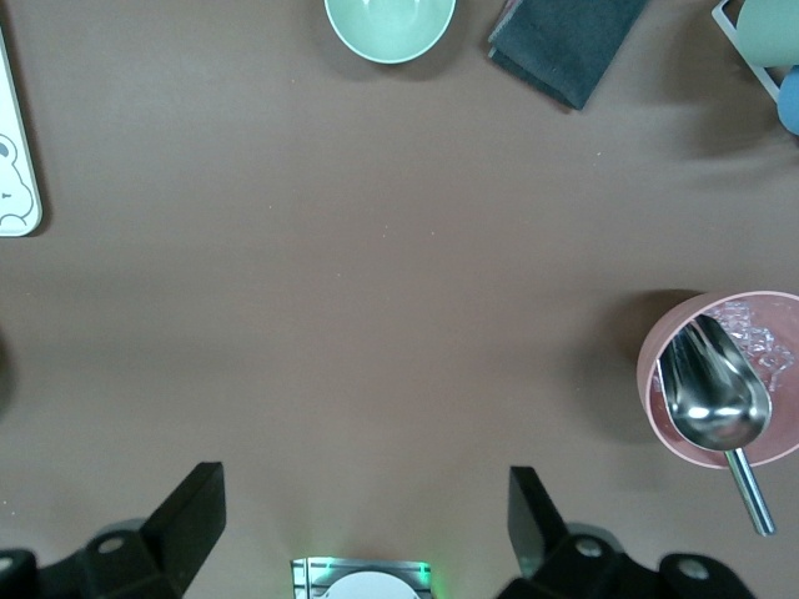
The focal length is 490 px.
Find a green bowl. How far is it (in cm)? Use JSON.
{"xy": [390, 31], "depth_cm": 47.5}
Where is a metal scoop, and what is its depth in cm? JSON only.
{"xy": [717, 398], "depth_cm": 50.6}
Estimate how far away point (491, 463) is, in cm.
62.1
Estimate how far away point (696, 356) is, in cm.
51.0
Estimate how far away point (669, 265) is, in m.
0.543
